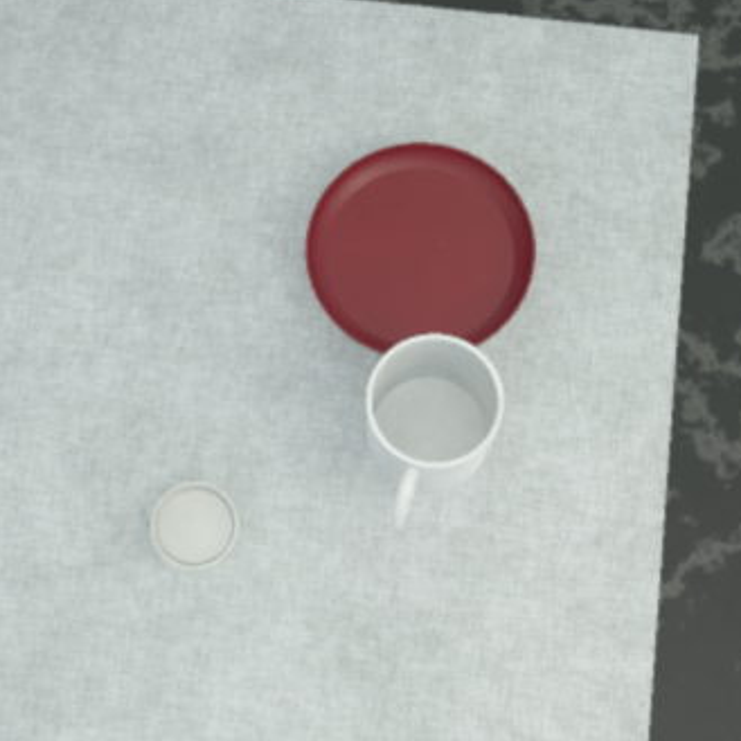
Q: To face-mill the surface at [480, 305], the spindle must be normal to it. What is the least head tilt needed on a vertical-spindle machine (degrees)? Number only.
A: 1
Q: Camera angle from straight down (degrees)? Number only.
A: 15
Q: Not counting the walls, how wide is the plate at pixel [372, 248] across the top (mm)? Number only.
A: 170
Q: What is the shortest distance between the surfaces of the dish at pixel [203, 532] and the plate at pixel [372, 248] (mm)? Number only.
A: 147
